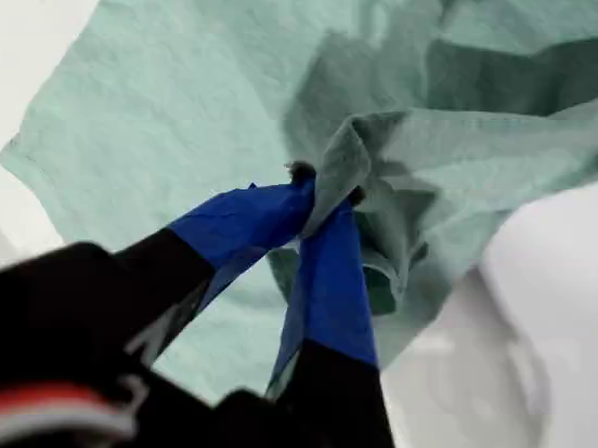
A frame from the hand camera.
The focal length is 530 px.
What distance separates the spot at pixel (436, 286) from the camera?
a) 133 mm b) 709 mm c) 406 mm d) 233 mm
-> d)
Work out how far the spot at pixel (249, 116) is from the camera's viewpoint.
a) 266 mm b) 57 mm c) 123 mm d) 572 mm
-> a)
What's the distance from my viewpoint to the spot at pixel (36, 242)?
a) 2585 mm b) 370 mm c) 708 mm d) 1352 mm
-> b)
